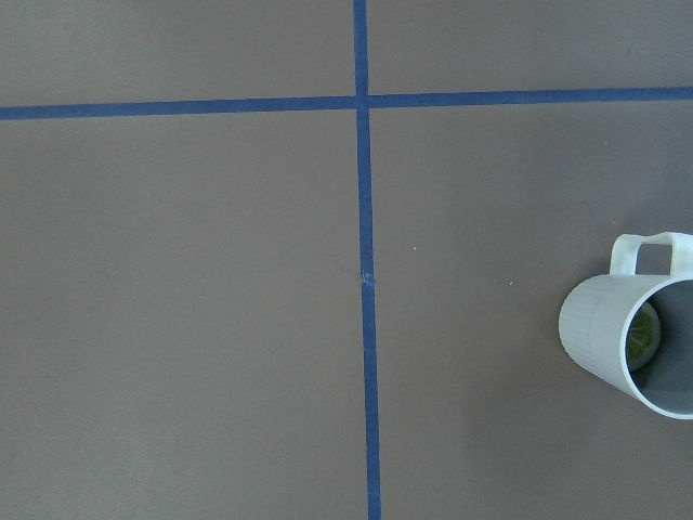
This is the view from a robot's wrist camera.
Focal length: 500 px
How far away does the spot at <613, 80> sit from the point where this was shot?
About 382 millimeters.
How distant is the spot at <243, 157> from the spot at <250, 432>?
About 210 millimeters.
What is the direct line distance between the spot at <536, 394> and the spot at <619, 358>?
About 105 millimeters.
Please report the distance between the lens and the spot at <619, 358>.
About 292 millimeters.
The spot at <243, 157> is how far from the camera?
About 383 millimeters.
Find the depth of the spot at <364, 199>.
About 384 millimeters.
